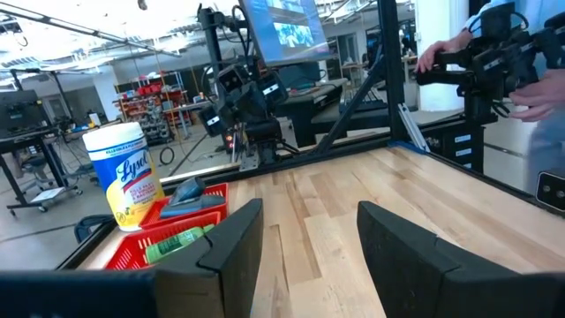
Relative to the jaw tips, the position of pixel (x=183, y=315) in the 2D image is lower.
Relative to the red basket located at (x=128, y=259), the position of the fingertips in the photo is higher.
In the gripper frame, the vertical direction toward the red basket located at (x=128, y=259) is down.
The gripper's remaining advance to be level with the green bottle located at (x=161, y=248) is 23.3 centimeters.
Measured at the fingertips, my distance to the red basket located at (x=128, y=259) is 41.4 centimeters.
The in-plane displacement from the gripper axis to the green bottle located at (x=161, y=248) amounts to 18.2 centimeters to the left and 19.3 centimeters down.
